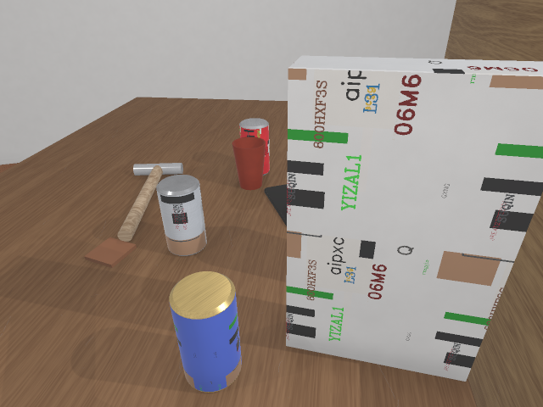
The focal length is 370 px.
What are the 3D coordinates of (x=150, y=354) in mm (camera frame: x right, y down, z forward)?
(-147, 184, 451)

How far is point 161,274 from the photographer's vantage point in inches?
22.74

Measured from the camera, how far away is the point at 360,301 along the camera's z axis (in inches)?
15.49

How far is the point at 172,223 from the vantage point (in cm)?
57.9

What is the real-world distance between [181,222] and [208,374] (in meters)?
0.252

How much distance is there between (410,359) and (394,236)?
169mm

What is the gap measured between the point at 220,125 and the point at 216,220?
0.566 meters

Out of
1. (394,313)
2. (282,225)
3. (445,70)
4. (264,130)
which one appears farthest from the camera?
(264,130)

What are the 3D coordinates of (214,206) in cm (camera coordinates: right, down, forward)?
(-11.6, 0.6, 75.3)

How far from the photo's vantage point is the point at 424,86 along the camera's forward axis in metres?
0.275

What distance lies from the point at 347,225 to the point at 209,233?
1.215 feet

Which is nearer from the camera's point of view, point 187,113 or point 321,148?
point 321,148

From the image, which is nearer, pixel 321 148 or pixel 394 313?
pixel 321 148

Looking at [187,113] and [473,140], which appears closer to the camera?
[473,140]

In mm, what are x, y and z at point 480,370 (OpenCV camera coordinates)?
(471, 377, 836)

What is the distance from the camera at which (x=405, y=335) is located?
1.318 feet

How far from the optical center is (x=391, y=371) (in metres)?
0.427

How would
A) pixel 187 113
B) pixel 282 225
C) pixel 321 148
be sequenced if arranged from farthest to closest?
pixel 187 113 > pixel 282 225 > pixel 321 148

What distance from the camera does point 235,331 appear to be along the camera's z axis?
38.8 centimetres

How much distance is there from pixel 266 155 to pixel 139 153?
1.239 feet

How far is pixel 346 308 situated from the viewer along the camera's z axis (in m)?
0.403

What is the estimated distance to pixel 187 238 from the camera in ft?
1.951

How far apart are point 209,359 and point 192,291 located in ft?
0.239
